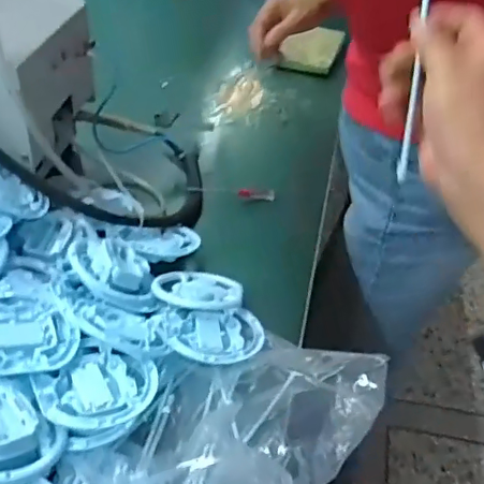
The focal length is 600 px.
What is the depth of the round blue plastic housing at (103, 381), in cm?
51.1
